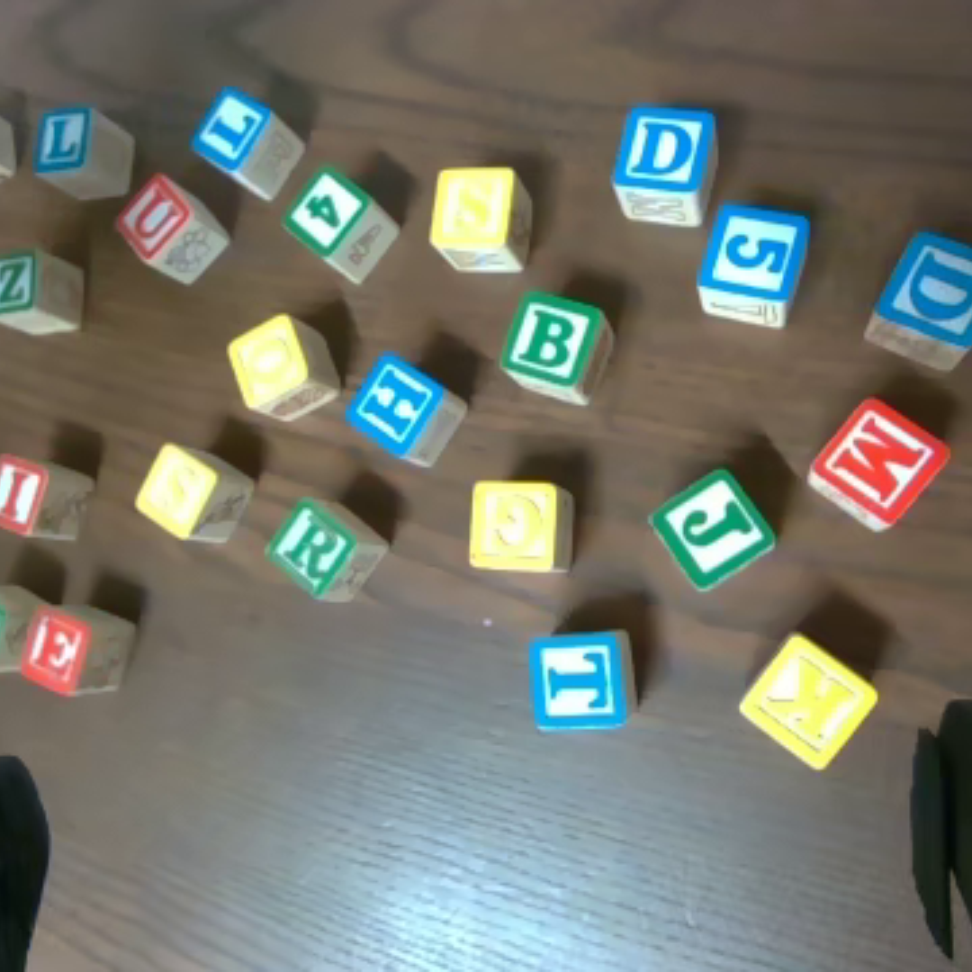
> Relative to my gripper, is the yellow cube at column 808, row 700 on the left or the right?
right
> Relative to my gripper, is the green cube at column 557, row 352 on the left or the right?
right
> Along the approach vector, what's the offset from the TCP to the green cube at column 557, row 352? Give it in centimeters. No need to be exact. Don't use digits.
twenty-three centimetres
